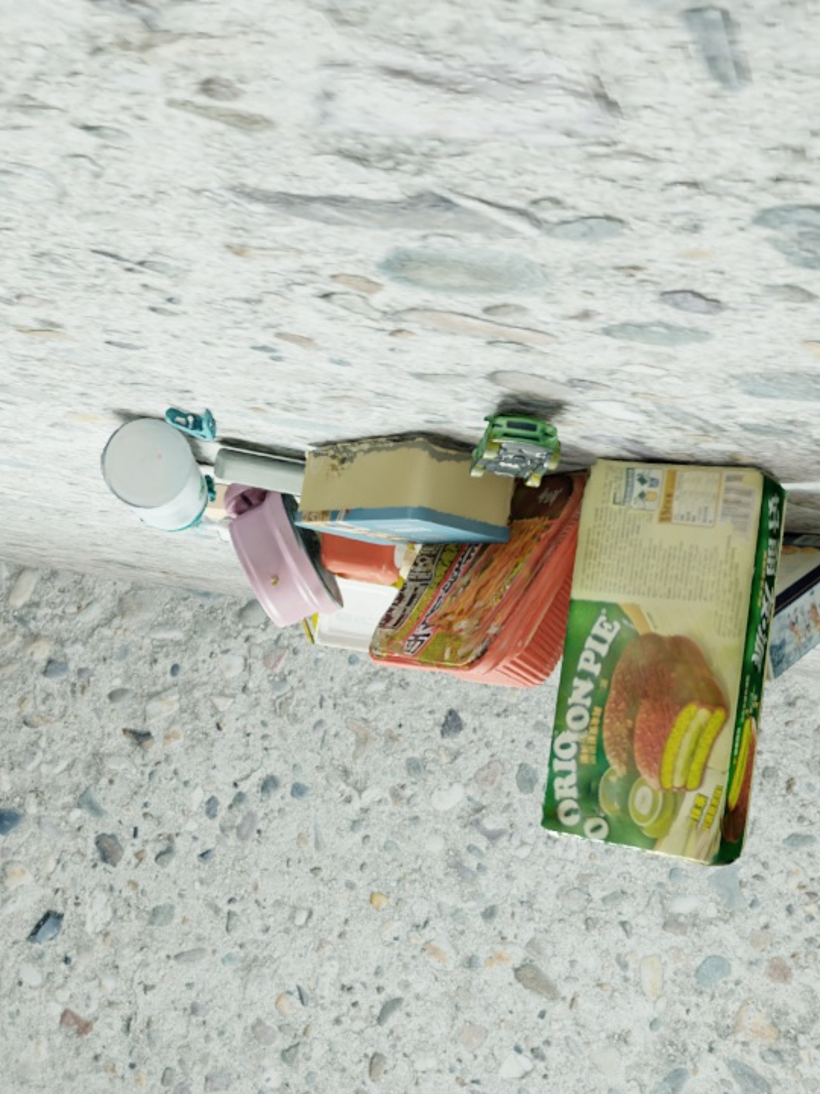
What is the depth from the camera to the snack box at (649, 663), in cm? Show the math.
Edges: (685, 463), (638, 847)
True span across the line of sight ≈ 24.1 cm
Span in the image = √((685 - 638)² + (847 - 463)²) = 387 px
Focal length ≈ 1390 px
Depth = focal length · true span / span in the image = 1390 · 24.1 / 387 = 86.6 cm
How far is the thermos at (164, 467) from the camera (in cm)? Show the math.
Edges: (108, 438), (201, 519)
True span across the line of sight ≈ 9.9 cm
Span in the image = √((201 - 108)² + (519 - 438)²) = 123 px
Depth = focal length · true span / span in the image = 1390 · 9.9 / 123 = 111.9 cm
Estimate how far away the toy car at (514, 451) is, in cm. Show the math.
Edges: (473, 451), (560, 451)
True span across the line of sight ≈ 5.0 cm
Span in the image = 560 - 473 = 87 px
Depth = focal length · true span / span in the image = 1390 · 5.0 / 87 = 79.9 cm
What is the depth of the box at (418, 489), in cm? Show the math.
Edges: (302, 483), (513, 494)
True span across the line of sight ≈ 14.7 cm
Span in the image = √((513 - 302)² + (494 - 483)²) = 211 px
Depth = focal length · true span / span in the image = 1390 · 14.7 / 211 = 96.8 cm
